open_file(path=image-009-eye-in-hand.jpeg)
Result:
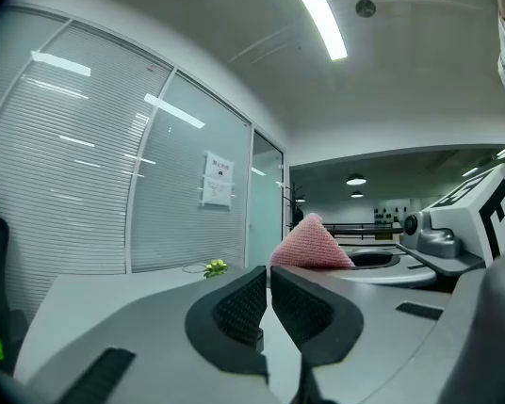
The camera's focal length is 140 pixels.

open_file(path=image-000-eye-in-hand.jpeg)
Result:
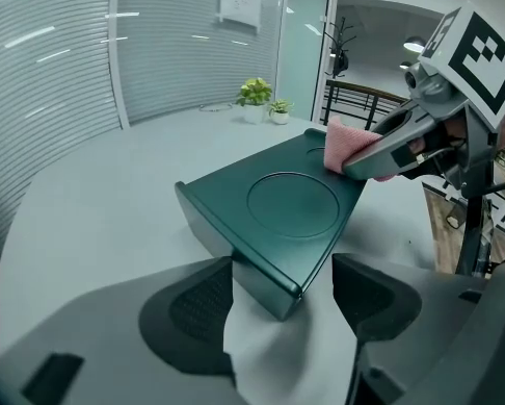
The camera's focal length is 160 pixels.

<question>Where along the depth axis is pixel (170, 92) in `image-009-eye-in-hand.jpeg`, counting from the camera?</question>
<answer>~0.88 m.</answer>
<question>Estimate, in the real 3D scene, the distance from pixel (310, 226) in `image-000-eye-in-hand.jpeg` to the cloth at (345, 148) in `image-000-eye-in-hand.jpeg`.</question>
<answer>~0.09 m.</answer>
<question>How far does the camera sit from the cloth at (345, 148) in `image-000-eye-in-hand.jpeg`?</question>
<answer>~0.13 m.</answer>
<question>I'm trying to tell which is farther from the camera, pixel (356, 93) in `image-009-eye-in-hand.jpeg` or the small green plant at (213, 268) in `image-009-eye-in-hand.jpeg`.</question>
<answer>Pixel (356, 93) in `image-009-eye-in-hand.jpeg`.</answer>
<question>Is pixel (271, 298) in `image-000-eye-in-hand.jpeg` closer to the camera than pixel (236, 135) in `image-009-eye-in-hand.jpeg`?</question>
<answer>Yes.</answer>
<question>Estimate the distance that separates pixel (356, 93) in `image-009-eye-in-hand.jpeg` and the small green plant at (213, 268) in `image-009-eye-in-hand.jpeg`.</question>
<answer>~3.24 m.</answer>
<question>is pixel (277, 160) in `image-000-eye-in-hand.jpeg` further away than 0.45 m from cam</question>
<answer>No.</answer>
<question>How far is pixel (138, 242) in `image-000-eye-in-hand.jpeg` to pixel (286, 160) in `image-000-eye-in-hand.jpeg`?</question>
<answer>~0.21 m.</answer>
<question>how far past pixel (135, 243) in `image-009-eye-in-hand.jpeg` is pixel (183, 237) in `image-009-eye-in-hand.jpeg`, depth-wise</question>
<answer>~0.26 m.</answer>
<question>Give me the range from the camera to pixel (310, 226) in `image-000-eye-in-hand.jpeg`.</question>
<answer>~0.11 m.</answer>
